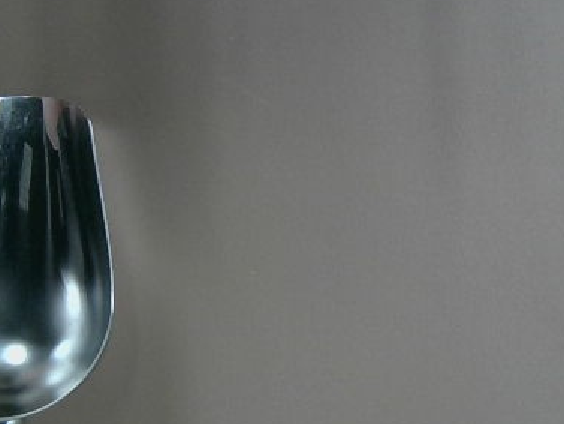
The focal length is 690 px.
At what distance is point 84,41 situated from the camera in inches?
13.87

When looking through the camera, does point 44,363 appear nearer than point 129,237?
Yes

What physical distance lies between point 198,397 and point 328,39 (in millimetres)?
194

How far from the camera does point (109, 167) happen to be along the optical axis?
35.5 cm

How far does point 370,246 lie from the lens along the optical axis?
0.354 m

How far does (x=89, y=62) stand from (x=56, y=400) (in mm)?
163

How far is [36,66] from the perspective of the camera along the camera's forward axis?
353 mm

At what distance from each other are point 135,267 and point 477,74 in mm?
200

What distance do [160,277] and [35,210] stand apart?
2.64 inches

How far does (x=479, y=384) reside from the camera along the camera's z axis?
14.02 inches

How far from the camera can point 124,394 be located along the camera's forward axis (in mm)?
357

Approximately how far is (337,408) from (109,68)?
0.207 meters

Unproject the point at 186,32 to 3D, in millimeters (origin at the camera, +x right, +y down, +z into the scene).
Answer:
(-47, -88, 352)

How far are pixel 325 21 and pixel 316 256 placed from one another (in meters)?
0.118

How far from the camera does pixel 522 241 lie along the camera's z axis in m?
0.354

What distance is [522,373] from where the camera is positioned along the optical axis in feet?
1.168

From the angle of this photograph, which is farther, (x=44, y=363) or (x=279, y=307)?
(x=279, y=307)

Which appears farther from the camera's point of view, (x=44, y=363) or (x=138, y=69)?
(x=138, y=69)

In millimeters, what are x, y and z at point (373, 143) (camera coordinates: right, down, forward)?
(47, -35, 353)

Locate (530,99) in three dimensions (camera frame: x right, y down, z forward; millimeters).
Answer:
(128, -58, 352)

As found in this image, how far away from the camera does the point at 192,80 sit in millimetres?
352
